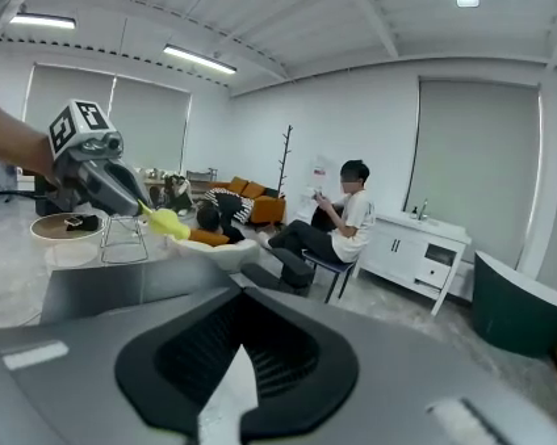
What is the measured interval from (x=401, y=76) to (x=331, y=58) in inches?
40.59

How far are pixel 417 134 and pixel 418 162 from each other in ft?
1.094

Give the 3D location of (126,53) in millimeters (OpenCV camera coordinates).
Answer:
(-2722, -3079, 2165)

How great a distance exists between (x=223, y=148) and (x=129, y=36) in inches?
124.86

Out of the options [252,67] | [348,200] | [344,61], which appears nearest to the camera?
[348,200]

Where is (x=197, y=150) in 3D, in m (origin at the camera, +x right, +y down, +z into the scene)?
(-1.886, -1.687, 4.187)

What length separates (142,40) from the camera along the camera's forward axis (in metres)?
1.852

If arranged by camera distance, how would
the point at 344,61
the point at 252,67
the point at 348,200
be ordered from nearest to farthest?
the point at 348,200 < the point at 344,61 < the point at 252,67

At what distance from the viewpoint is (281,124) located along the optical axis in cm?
332.2

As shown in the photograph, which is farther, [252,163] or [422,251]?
[252,163]

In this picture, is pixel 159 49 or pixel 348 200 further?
pixel 159 49

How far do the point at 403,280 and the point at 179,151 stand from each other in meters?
4.662

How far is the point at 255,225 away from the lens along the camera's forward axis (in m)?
3.301

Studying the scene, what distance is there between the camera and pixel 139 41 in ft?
6.161

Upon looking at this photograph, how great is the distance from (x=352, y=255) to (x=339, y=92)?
7.870 ft

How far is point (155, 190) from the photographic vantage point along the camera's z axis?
328.6cm

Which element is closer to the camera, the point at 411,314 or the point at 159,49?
the point at 411,314

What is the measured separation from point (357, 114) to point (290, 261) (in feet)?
9.222

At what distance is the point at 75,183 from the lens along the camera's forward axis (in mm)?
185

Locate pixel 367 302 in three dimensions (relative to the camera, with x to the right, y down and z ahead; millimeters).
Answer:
(845, 767, 1827)

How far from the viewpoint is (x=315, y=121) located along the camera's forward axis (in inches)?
113.53

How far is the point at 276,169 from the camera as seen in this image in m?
3.503

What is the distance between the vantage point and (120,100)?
272.4 centimetres
